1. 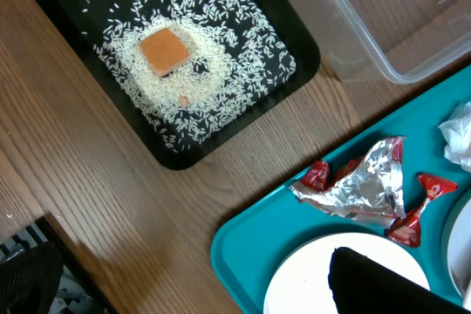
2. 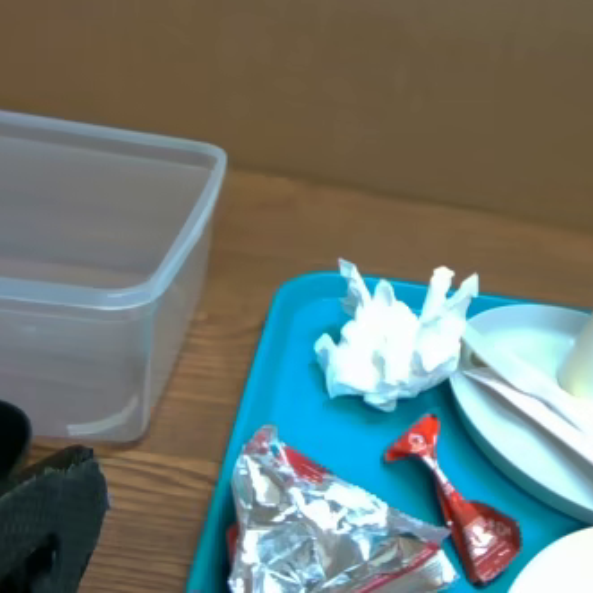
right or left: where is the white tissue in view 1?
Right.
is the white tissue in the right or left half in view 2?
Right.
